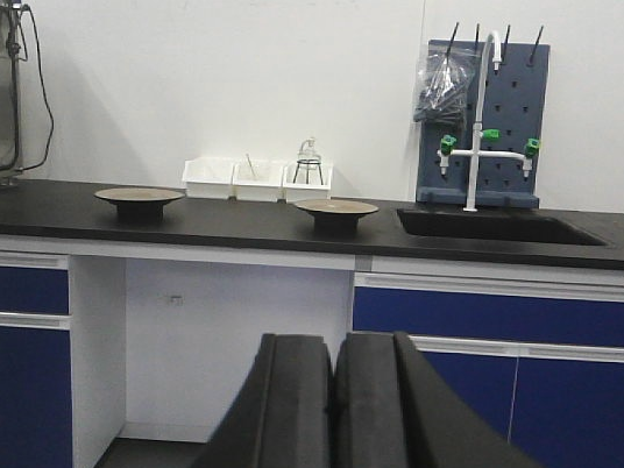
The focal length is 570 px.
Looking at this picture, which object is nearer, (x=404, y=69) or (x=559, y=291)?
(x=559, y=291)

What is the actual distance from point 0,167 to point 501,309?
5.007ft

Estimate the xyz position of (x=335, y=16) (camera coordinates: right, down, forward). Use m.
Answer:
(0.079, -0.714, 1.888)

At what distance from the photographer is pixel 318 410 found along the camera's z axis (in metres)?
0.089

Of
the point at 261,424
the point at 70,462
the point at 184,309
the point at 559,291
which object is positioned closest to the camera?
the point at 261,424

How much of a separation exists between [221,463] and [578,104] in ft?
6.844

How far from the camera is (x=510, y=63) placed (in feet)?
6.074

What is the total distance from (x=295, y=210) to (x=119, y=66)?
832 millimetres

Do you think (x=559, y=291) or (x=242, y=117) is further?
(x=242, y=117)

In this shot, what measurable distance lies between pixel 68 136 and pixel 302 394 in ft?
7.038

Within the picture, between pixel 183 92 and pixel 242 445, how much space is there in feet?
6.584

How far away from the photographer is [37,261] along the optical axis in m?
1.359

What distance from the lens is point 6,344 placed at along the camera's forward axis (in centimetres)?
140.3

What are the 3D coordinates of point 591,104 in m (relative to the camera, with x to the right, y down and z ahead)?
(0.934, -0.434, 1.899)

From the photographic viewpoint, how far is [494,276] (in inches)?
50.85

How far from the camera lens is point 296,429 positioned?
0.277ft

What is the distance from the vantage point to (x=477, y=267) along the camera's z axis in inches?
50.71

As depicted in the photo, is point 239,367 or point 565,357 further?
point 239,367

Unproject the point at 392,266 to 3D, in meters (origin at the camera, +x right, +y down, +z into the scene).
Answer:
(0.183, 0.073, 1.303)

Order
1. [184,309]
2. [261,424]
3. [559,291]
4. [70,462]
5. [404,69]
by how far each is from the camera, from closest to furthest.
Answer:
[261,424] < [559,291] < [70,462] < [184,309] < [404,69]

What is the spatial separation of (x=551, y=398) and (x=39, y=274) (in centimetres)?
122.2

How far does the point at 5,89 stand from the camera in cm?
184.5

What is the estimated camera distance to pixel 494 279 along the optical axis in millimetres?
1298
